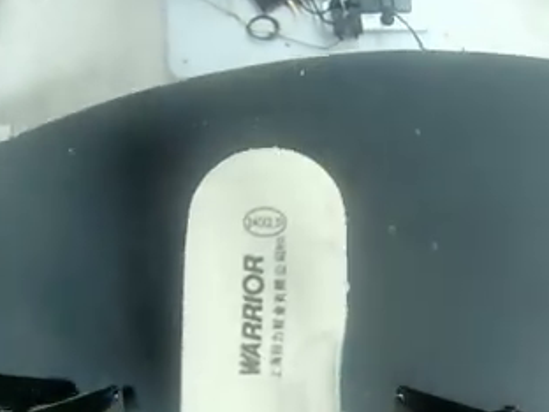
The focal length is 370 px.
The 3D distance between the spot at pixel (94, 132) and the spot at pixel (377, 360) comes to 12.8 inches.
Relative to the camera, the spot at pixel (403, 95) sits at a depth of 10.4 inches.
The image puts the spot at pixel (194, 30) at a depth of 36.6 inches.
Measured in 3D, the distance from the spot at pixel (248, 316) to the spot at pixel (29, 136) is 13.1 inches.
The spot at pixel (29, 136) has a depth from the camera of 13.0 inches.
